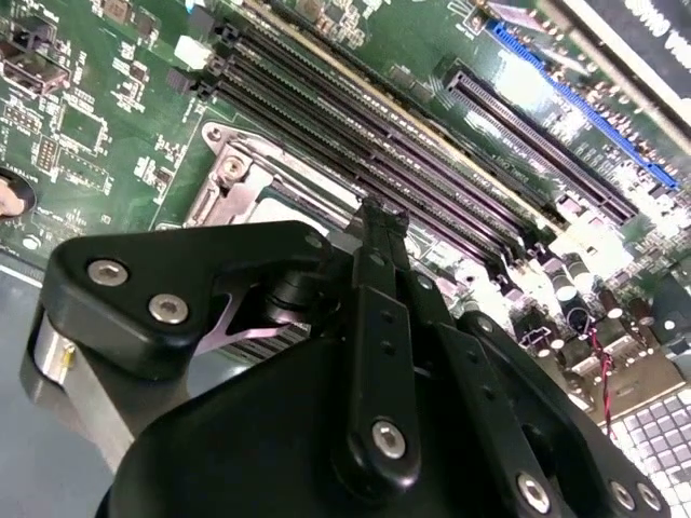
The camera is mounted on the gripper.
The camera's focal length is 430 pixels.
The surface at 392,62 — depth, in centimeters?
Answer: 14.3 centimeters.
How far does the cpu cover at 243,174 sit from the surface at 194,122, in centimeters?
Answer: 2.6 centimeters.
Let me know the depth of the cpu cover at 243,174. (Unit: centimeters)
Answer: 16.7 centimeters.
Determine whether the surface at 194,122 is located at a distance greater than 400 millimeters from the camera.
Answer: No.
